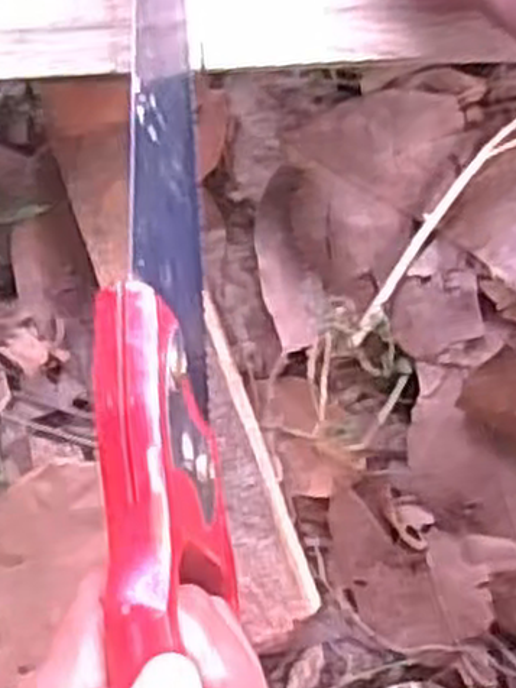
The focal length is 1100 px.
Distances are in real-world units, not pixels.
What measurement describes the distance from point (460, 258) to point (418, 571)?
0.131 m

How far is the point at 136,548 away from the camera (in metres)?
0.290

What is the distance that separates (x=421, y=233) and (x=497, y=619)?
0.162 m

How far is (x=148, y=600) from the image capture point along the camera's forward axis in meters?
0.284

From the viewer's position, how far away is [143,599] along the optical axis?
0.284 m

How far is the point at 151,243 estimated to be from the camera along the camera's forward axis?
32.7 cm

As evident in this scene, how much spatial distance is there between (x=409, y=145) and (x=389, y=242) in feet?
0.131

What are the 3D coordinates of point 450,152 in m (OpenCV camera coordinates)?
(0.079, -0.078, 0.453)

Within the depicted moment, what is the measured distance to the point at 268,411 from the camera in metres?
0.487

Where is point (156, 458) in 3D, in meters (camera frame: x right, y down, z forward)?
(-0.027, 0.031, 0.295)

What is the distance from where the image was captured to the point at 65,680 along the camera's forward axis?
0.285 m

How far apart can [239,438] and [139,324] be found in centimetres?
16.0

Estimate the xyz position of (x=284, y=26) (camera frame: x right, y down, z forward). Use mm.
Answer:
(10, -118, 413)

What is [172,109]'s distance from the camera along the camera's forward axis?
37.1 cm

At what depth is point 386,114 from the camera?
0.444 meters

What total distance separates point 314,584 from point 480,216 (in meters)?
0.171

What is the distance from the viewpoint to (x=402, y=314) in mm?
451
